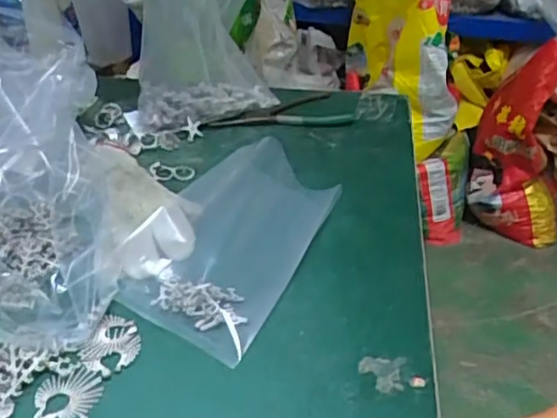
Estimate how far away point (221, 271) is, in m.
0.515
